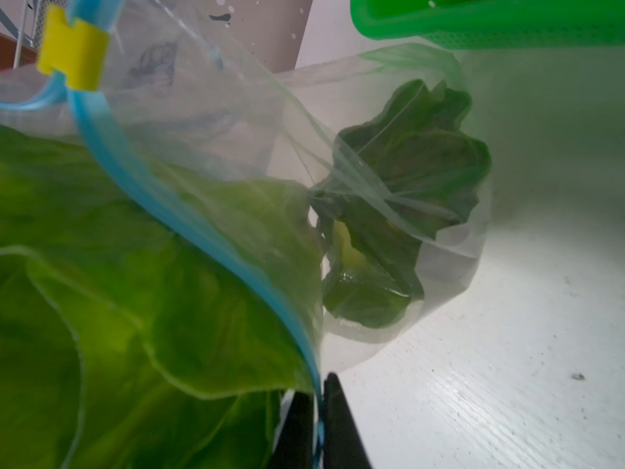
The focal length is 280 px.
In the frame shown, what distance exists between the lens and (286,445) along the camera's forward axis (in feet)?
0.216

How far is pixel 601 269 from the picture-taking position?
0.558 feet

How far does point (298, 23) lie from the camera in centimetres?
59.8

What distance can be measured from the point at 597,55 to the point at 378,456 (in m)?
0.352

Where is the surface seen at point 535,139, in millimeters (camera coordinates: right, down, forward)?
(167, -66, 207)

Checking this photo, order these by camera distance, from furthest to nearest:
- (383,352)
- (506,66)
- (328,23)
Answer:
(328,23) > (383,352) > (506,66)

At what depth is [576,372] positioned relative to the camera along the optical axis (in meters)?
0.173

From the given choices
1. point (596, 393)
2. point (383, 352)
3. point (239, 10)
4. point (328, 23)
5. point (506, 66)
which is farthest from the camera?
point (239, 10)

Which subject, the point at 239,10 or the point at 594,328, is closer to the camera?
the point at 594,328

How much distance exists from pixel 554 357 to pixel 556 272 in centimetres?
5.1

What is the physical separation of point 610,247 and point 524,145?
8.5 centimetres

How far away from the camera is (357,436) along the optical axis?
6.8 centimetres

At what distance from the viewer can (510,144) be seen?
8.66 inches

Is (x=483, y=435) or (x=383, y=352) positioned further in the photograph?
(x=383, y=352)

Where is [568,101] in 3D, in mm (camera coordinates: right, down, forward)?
(181, -88, 194)

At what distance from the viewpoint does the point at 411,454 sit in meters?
0.251

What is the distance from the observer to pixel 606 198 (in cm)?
17.2

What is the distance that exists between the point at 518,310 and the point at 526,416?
0.211ft

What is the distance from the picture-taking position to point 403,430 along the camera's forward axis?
0.259 metres

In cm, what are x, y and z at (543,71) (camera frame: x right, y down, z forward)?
(17.6, -11.6, 20.9)

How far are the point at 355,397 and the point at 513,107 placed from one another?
11.79 inches

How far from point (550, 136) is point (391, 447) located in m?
0.278
